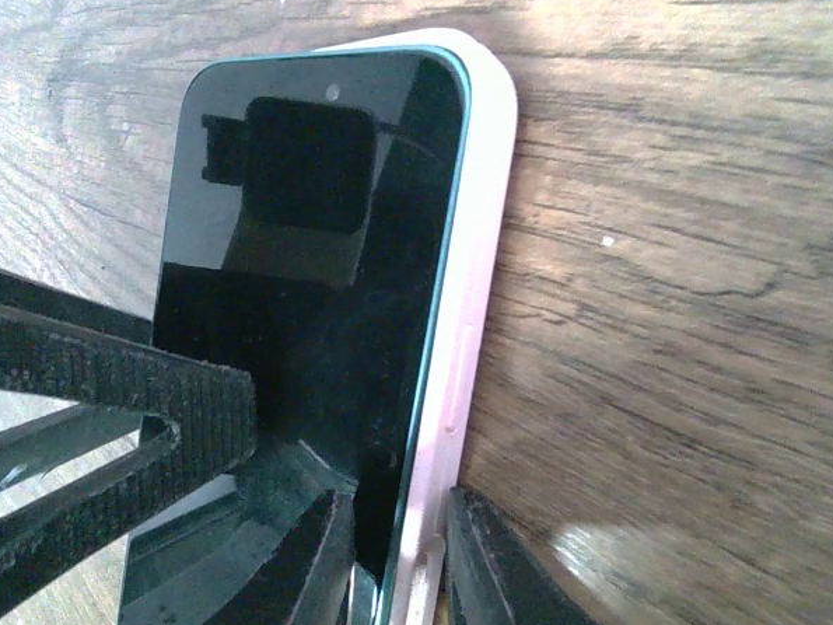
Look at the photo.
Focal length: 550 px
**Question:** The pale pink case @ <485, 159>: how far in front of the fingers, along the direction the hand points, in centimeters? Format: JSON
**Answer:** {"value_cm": 1.7}

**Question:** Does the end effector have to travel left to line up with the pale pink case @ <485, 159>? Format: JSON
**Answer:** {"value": false}

